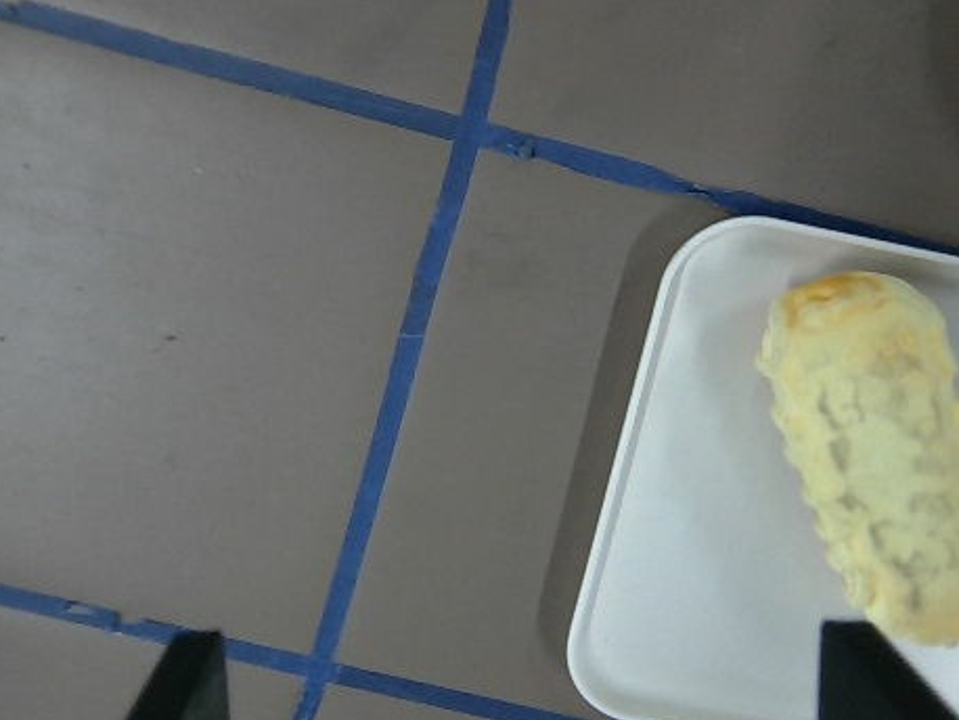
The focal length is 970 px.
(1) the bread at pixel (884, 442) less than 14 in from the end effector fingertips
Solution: yes
